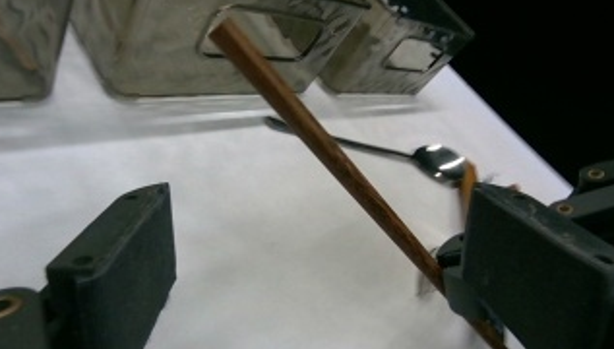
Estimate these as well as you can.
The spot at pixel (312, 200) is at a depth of 9.4 inches.
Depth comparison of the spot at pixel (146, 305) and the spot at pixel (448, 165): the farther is the spot at pixel (448, 165).
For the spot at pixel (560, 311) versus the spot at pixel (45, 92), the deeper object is the spot at pixel (45, 92).
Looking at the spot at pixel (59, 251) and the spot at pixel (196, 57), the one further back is the spot at pixel (196, 57).
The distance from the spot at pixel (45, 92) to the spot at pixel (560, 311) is 7.7 inches.
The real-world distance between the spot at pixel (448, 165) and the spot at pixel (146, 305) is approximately 11.7 inches.
